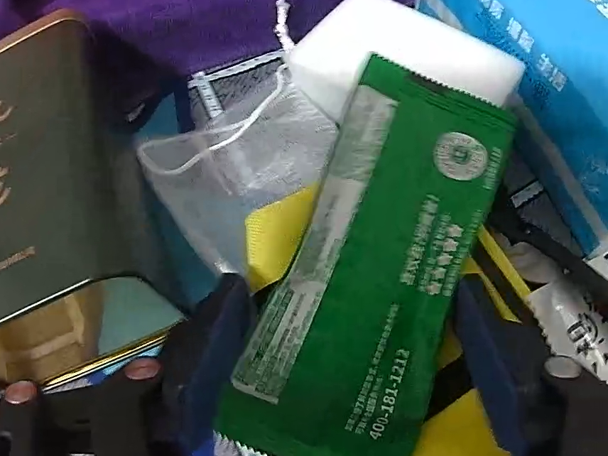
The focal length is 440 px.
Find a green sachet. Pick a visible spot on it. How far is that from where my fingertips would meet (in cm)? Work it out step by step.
Where the fingertips would meet: pixel (349, 285), depth ≈ 13.1 cm
Green sachet: pixel (332, 378), depth ≈ 9.9 cm
Ahead = object depth − fingertip depth = 9.9 − 13.1 = -3.2 cm
Right of the fingertips ≈ -0.4 cm
Down from the fingertips ≈ 1.6 cm
Straight-line distance = √(ahead² + right² + down²) = √((-3.2)² + (-0.4)² + 1.6²) = 3.6 cm
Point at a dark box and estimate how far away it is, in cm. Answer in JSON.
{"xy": [40, 241], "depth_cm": 8.7}
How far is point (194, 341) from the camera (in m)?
0.081
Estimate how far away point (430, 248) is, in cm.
11.2
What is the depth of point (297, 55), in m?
0.169
